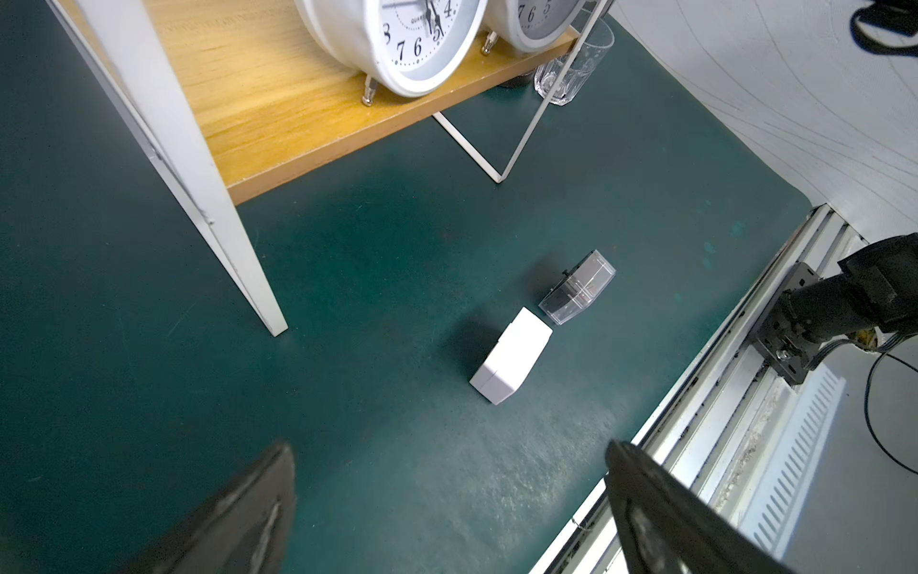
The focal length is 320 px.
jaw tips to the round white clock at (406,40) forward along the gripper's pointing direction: 11.7 centimeters
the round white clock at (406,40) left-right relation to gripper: Left
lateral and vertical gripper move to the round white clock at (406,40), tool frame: Left by 2.2 centimeters, up by 11.3 centimeters
